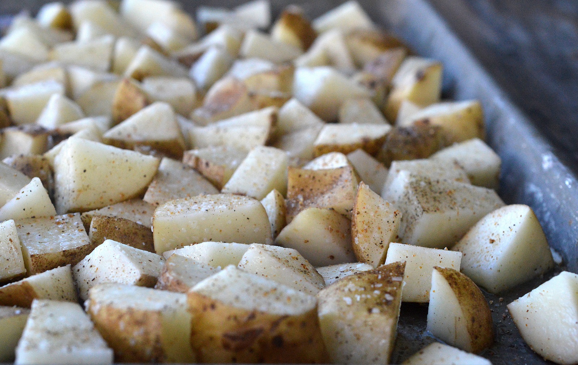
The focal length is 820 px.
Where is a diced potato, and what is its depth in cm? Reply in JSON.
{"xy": [210, 221], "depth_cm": 20.9}
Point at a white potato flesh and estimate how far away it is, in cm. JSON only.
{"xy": [438, 208], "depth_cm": 22.2}
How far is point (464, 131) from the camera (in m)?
0.273
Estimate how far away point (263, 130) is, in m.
0.259
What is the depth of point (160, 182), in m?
0.231
